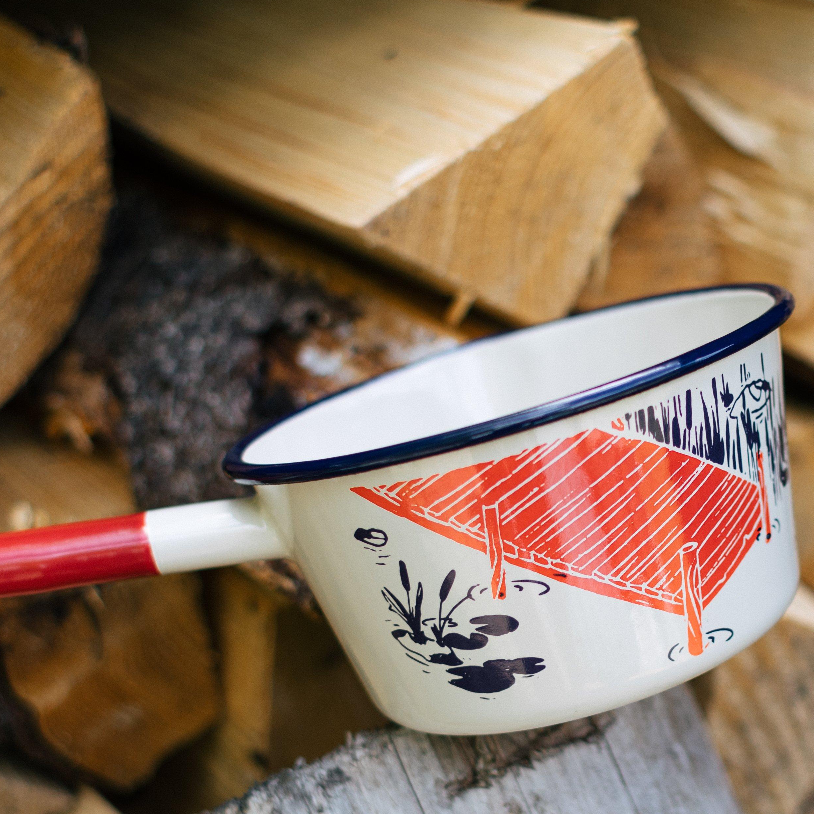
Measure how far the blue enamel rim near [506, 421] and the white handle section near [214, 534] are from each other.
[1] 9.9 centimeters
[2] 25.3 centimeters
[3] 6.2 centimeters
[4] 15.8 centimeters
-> 1
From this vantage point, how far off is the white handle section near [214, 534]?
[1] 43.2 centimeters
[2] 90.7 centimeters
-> 1
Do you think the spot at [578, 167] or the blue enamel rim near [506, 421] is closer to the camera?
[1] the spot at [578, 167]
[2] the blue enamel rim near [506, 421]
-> 2
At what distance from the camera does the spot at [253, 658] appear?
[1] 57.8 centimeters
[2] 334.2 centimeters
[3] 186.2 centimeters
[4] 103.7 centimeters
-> 1
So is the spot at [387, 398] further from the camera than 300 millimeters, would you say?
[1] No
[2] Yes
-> 2
